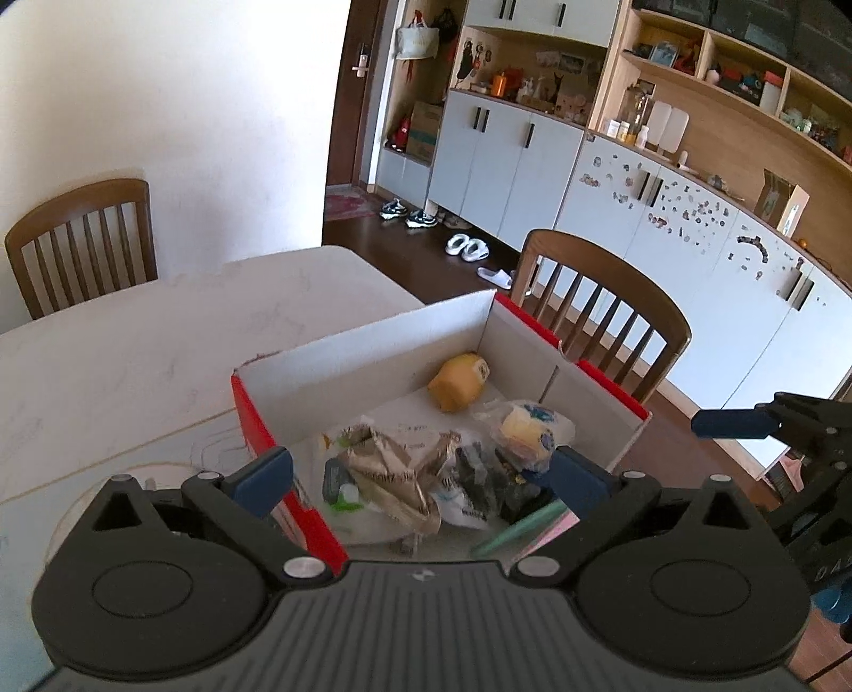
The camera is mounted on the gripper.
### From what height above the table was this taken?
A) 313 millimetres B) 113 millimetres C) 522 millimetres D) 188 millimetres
A

